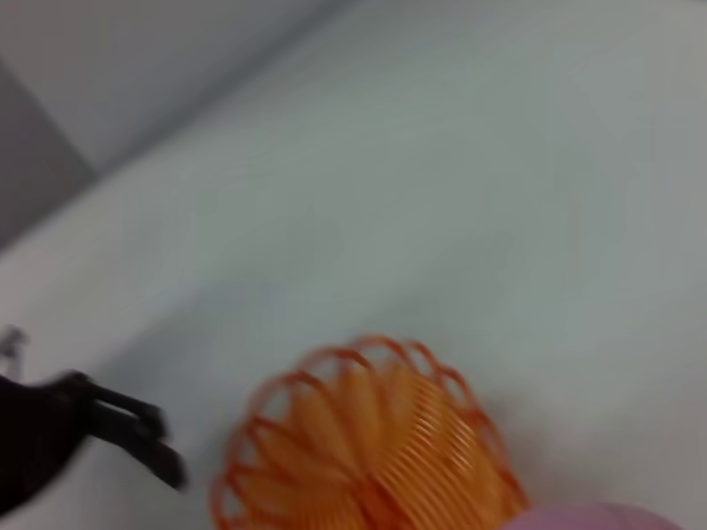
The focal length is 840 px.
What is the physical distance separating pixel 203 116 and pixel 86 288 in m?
0.234

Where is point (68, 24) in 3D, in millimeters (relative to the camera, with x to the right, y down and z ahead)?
(-261, -221, 789)

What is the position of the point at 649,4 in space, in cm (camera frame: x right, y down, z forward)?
(21.1, -18.6, 59.9)

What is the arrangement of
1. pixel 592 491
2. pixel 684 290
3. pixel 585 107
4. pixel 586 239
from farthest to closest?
pixel 585 107 > pixel 586 239 > pixel 684 290 > pixel 592 491

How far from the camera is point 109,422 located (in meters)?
0.405

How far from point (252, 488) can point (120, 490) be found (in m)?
0.132

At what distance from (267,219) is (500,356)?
26.2 cm

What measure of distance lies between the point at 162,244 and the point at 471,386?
34.4 cm

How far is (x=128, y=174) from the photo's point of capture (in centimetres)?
81.1

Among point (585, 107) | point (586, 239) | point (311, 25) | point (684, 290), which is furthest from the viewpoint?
point (311, 25)

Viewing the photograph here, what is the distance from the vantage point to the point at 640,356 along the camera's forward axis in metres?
0.383

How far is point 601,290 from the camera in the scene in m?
0.423

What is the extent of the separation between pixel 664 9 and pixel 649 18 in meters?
0.013

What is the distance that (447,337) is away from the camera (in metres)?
0.450

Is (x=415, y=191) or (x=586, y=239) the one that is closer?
(x=586, y=239)

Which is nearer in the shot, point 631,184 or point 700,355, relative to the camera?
point 700,355

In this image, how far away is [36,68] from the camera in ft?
2.607

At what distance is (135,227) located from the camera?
72.0 cm

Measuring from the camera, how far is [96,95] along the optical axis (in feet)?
2.705

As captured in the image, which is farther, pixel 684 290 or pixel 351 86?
pixel 351 86

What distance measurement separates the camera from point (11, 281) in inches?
29.74

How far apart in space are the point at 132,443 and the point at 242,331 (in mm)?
149

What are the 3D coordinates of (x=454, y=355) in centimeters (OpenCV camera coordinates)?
(5.3, 4.7, 43.7)
